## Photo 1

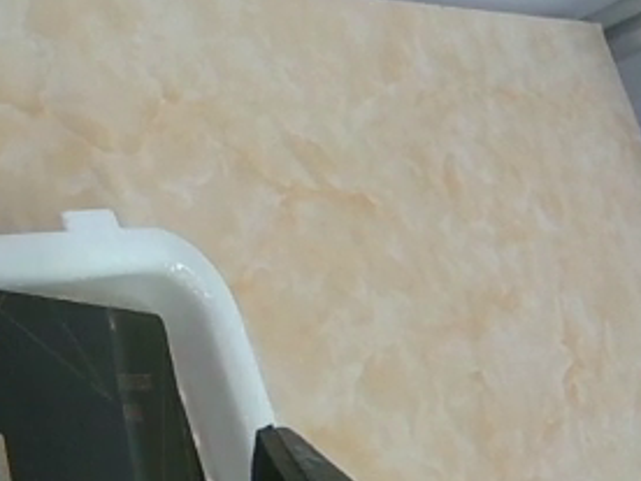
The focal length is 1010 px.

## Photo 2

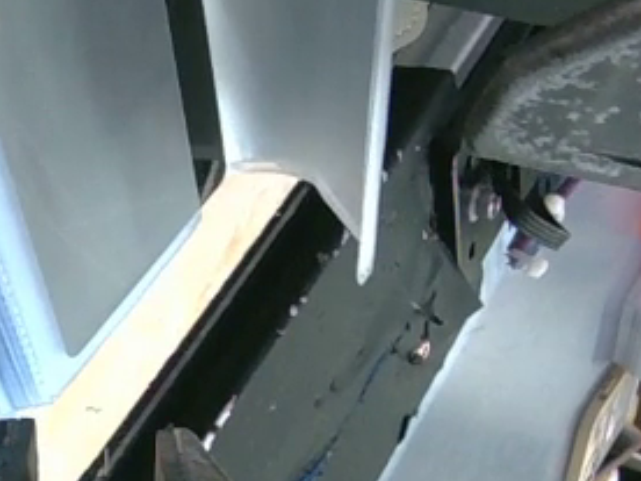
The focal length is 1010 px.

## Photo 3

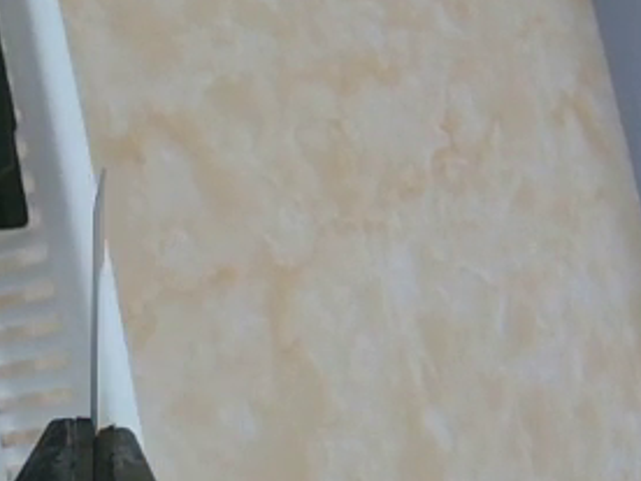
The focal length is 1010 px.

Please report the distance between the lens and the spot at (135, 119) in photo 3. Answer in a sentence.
Its depth is about 13.5 inches.

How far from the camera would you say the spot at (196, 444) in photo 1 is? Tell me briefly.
Roughly 8.3 inches from the viewpoint.

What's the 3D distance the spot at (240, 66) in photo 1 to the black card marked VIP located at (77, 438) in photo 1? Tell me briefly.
About 7.2 inches, straight-line.

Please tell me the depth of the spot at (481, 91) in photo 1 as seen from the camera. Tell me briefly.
Close to 19.1 inches.

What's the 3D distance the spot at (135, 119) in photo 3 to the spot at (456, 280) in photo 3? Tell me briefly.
Roughly 8.0 inches.

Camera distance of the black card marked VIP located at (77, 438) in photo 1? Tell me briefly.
About 6.8 inches.

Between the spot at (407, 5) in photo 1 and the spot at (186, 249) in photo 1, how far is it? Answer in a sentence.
I'd say 10.5 inches.

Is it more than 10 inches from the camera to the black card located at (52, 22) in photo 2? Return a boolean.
False

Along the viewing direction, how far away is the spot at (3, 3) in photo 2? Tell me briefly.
About 5.0 inches.

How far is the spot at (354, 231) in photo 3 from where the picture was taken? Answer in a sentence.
It's 17.0 inches away.

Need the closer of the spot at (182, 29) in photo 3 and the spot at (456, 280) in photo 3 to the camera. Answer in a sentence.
I'd say the spot at (182, 29) in photo 3.

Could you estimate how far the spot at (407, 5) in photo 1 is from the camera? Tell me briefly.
Somewhere near 17.8 inches.

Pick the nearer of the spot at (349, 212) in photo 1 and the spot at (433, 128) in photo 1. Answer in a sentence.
That would be the spot at (349, 212) in photo 1.

